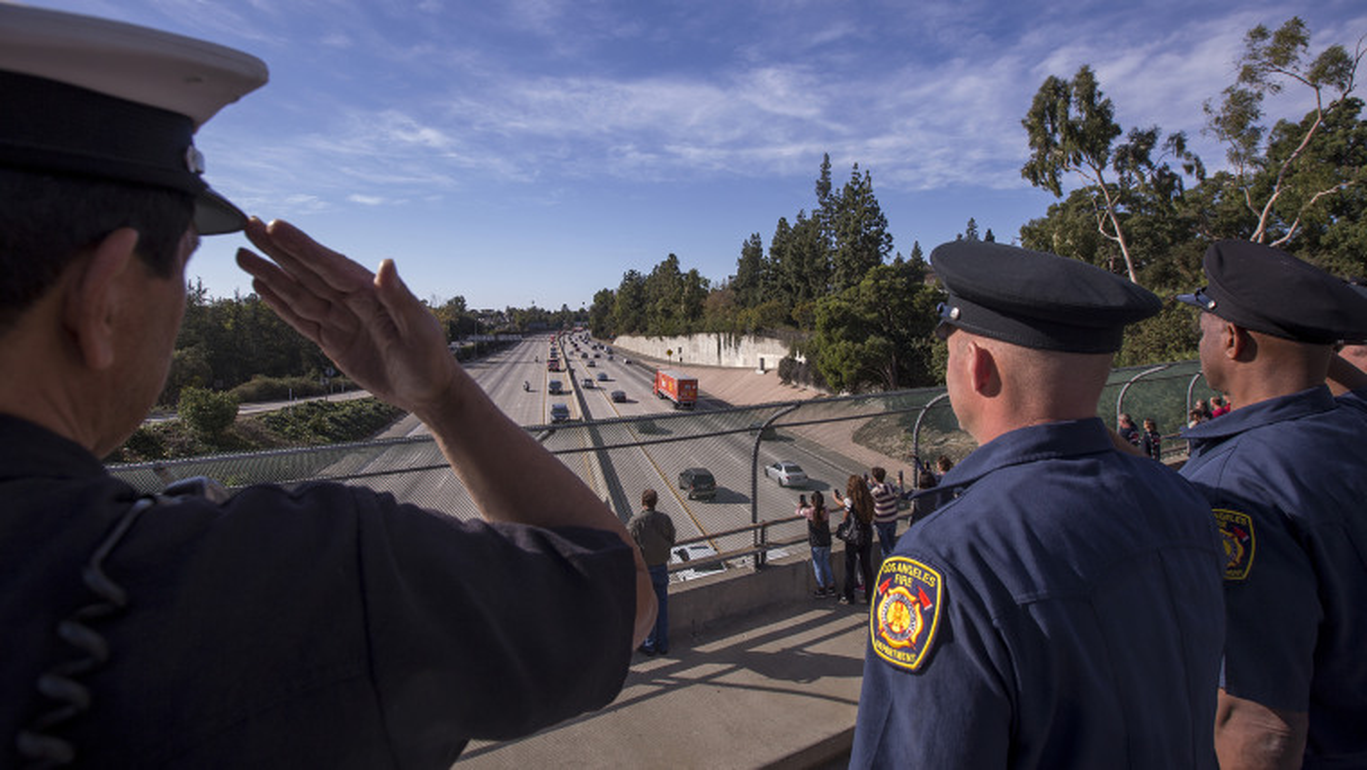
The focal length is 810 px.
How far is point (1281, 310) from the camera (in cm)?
131.7
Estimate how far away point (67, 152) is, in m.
0.66
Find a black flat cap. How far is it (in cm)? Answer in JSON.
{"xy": [1036, 297], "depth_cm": 103.4}
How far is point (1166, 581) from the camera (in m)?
0.99
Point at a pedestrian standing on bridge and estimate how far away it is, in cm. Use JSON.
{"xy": [1042, 551], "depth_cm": 94.1}
